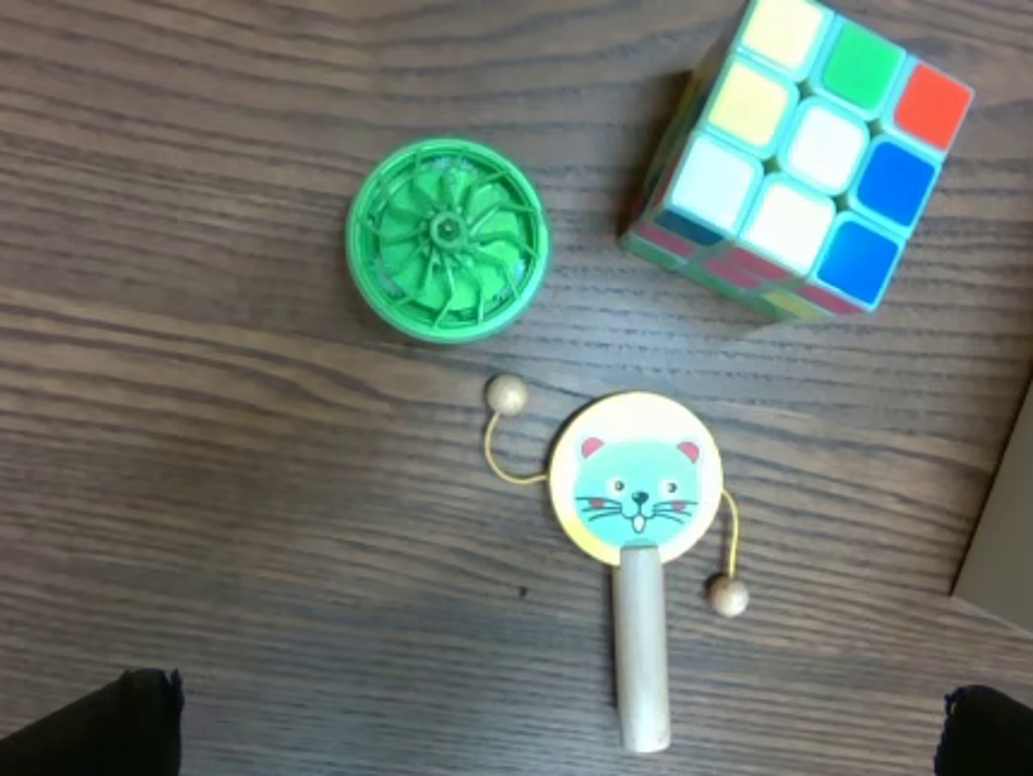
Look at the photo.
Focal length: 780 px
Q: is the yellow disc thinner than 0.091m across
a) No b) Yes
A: b
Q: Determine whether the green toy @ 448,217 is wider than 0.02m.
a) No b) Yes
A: b
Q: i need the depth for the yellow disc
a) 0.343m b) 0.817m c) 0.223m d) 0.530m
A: c
